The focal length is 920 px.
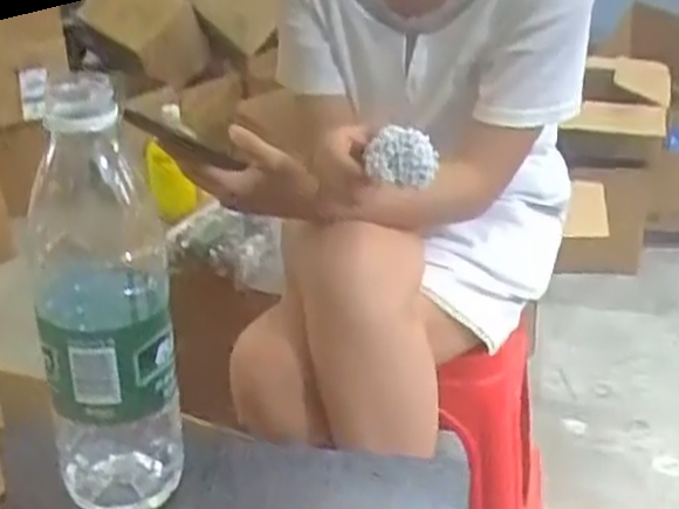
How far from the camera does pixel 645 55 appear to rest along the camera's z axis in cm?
222.3

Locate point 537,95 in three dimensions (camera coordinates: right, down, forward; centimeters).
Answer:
(20.2, -16.2, 93.8)

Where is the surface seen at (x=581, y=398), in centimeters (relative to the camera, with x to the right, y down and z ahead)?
(44.2, 26.3, 166.4)

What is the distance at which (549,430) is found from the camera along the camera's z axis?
1.58 metres

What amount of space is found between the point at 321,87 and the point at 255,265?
0.41 m

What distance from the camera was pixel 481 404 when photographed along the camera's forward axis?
44.43 inches

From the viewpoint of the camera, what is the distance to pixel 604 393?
1.67 metres

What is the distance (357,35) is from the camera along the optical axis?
101.9cm

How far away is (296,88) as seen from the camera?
1.09 m

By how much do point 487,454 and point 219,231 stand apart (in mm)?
517

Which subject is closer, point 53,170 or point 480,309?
point 53,170

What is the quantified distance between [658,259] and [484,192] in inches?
43.00

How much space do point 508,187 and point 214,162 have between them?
1.313 ft

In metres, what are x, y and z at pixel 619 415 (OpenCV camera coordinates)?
(0.497, 0.286, 1.610)

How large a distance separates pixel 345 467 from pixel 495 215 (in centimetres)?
57.1

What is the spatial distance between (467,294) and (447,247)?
61 millimetres

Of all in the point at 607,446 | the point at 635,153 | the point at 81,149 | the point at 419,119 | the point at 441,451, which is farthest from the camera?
the point at 635,153

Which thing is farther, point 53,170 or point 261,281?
point 261,281

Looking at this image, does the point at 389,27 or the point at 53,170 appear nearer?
the point at 53,170

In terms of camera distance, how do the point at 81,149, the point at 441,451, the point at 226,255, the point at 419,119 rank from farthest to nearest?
the point at 226,255, the point at 441,451, the point at 419,119, the point at 81,149

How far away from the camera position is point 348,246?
92.0 centimetres

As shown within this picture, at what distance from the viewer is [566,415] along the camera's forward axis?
162.3 centimetres

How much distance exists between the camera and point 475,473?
3.844ft
